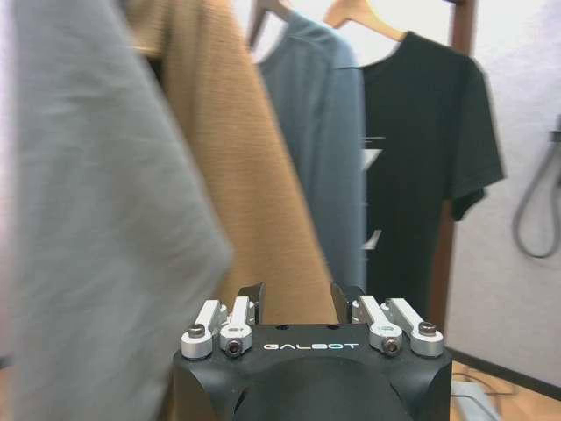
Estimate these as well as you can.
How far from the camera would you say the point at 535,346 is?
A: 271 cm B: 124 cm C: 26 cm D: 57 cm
B
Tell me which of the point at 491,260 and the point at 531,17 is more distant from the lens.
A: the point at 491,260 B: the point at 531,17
A
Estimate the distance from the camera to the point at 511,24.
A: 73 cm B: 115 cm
B
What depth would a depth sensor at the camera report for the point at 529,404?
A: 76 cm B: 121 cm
B
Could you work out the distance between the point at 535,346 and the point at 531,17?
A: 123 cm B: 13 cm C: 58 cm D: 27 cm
A
